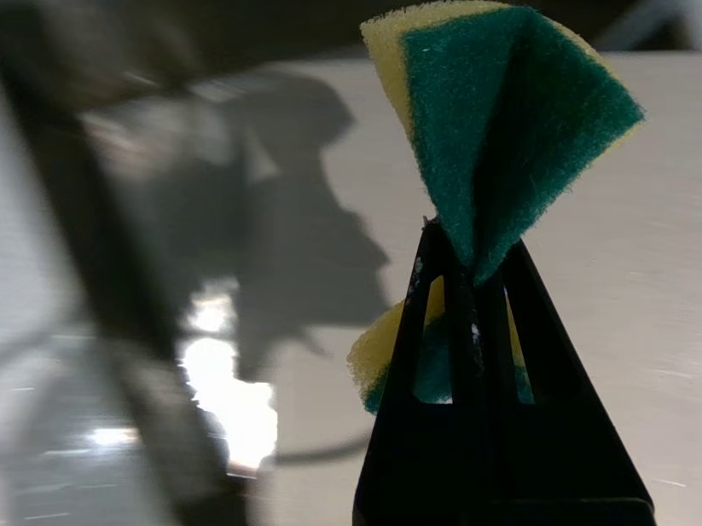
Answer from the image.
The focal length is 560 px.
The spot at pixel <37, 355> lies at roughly 34.1 cm from the camera.
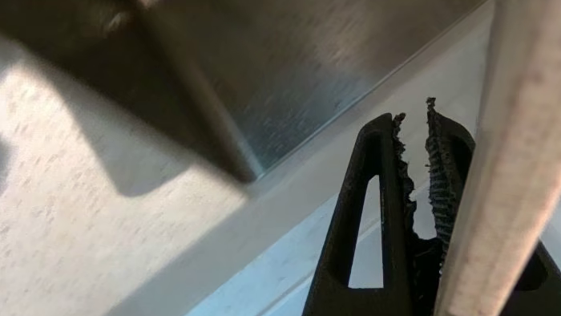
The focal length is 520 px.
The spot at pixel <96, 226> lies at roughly 29.9 cm from the camera.
